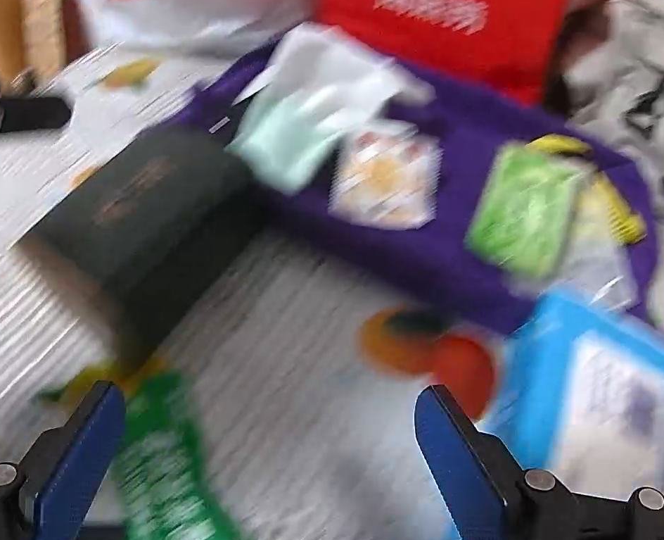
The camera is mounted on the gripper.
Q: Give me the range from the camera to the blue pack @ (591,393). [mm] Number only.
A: 156
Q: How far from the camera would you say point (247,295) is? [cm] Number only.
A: 24.2
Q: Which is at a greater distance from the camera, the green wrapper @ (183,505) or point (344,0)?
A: point (344,0)
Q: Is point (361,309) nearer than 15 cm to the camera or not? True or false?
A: false
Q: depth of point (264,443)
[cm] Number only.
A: 19.3
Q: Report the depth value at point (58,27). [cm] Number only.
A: 60.2
